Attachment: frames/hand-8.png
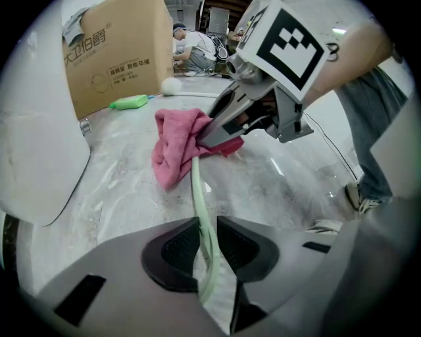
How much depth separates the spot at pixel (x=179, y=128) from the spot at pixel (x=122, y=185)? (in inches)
~1.2in
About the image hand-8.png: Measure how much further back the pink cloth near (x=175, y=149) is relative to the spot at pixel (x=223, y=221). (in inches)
~1.1in
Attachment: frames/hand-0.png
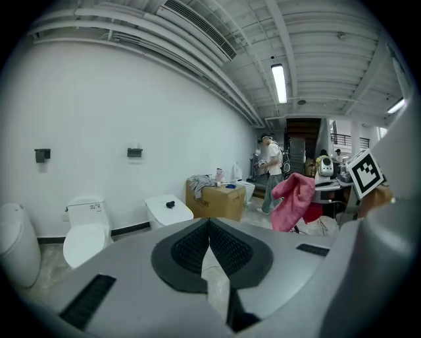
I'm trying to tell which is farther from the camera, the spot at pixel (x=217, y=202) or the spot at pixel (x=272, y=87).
the spot at pixel (x=272, y=87)
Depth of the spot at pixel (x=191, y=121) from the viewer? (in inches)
~60.5in
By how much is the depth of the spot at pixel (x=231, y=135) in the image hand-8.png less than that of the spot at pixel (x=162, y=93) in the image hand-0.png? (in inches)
39.0in
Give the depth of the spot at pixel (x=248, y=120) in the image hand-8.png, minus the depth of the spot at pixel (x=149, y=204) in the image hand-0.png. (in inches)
-33.9in
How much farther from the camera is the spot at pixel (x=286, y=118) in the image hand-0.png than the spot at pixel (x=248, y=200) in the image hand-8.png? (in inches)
103.1in
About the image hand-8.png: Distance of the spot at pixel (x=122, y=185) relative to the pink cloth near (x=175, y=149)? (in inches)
~5.0in
